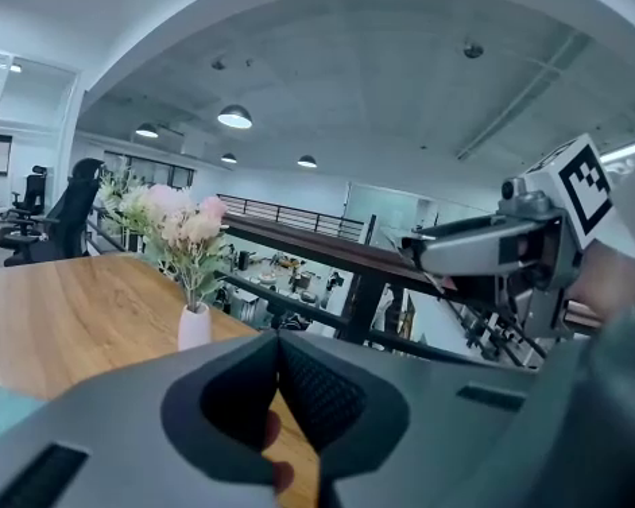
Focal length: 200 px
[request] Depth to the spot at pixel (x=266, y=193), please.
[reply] 6.20 m
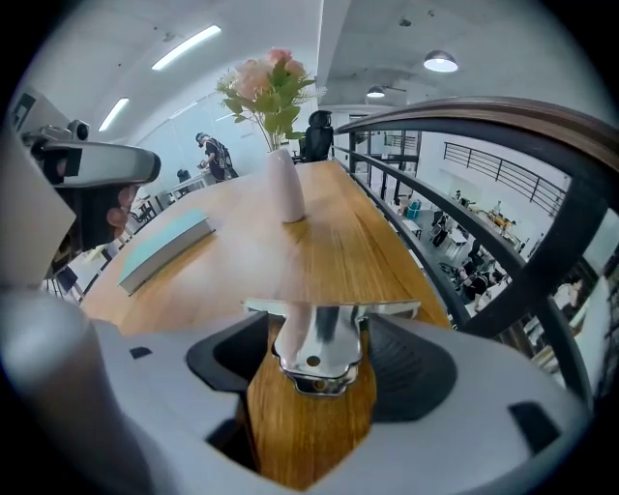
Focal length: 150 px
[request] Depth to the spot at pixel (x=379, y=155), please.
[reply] 4.62 m
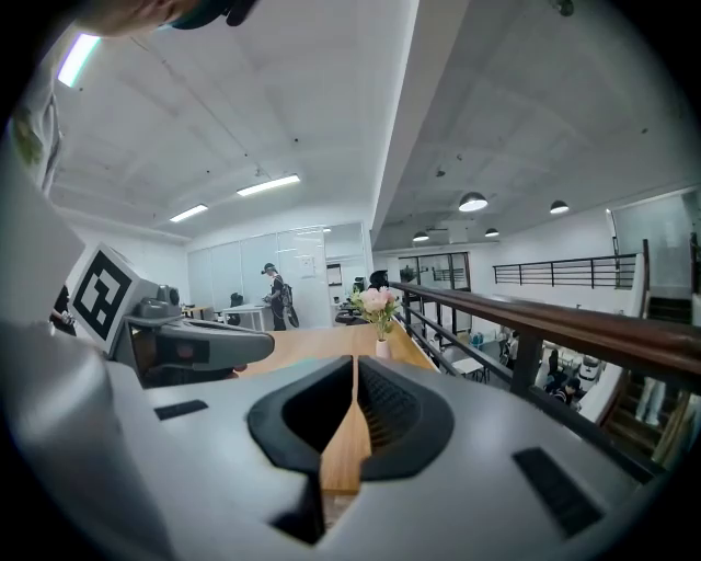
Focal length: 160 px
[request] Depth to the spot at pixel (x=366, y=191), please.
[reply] 3.54 m
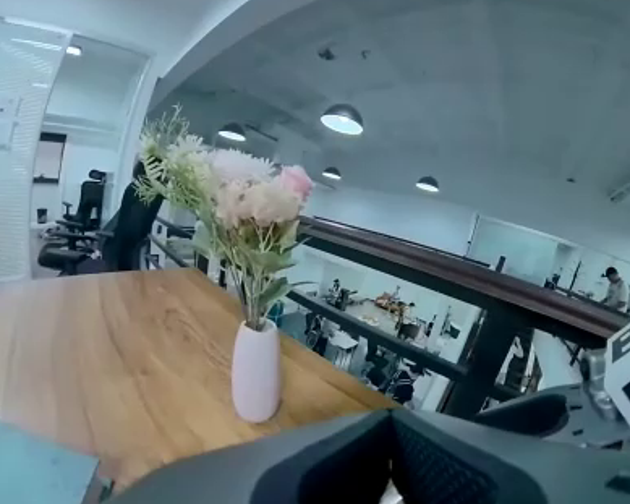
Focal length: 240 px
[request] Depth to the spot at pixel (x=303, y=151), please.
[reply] 6.06 m
